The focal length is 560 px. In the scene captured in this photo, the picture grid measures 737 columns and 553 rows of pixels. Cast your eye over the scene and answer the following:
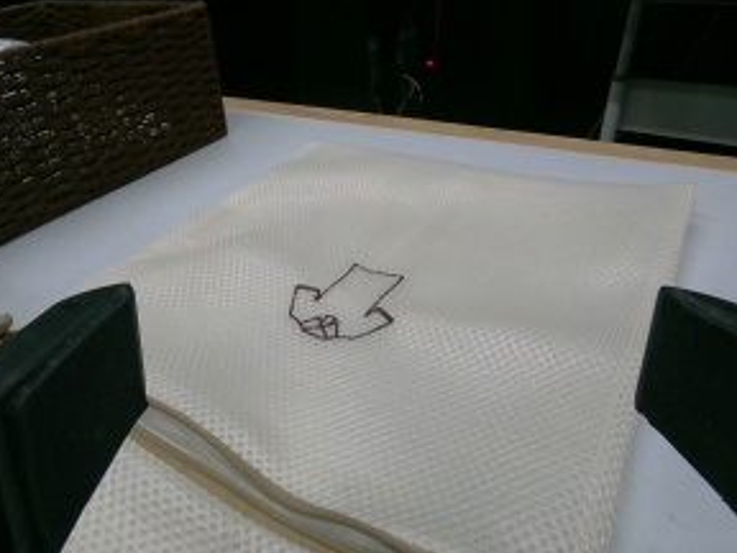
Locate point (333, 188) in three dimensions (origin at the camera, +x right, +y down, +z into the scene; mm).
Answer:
(-26, -65, 409)

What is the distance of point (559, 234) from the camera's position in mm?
337

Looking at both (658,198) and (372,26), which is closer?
(658,198)

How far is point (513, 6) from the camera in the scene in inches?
60.44

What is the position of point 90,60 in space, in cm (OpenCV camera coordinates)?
(-20.5, -16.0, 40.1)

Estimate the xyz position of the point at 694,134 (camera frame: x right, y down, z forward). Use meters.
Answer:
(0.828, -0.361, 1.458)

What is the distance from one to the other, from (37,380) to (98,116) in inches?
16.28

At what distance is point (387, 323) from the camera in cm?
28.0

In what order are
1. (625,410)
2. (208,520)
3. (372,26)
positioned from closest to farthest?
(208,520), (625,410), (372,26)

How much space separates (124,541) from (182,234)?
21.8 cm

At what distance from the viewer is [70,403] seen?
71 millimetres

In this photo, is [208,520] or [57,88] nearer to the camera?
[208,520]

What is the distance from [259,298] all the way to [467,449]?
0.139 m

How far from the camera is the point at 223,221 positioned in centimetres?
37.8

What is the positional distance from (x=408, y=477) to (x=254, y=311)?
0.127 metres

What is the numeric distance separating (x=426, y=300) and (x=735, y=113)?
1.442 metres

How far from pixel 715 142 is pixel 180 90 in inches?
56.03

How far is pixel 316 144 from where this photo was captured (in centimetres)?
47.1

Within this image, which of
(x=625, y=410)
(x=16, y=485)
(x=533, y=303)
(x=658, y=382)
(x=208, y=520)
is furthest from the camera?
(x=533, y=303)

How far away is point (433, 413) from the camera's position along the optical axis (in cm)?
23.3

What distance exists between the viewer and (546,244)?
33.1cm

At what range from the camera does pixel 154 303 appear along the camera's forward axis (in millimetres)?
295

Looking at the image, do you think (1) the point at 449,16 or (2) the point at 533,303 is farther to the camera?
(1) the point at 449,16
